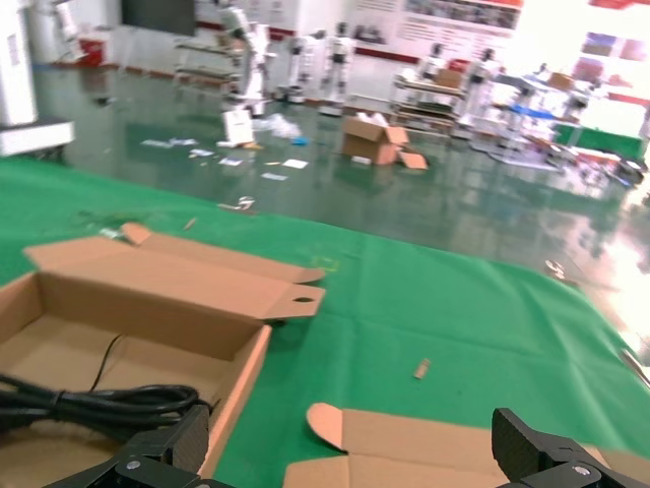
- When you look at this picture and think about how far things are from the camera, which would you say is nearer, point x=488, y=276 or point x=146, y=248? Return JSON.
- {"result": "point x=146, y=248"}
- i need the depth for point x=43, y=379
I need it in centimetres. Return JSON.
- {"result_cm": 34}
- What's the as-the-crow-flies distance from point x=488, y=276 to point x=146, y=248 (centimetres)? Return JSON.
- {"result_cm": 53}
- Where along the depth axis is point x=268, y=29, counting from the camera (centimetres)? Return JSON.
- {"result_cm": 584}
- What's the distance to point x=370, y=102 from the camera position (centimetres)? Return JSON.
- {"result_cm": 576}
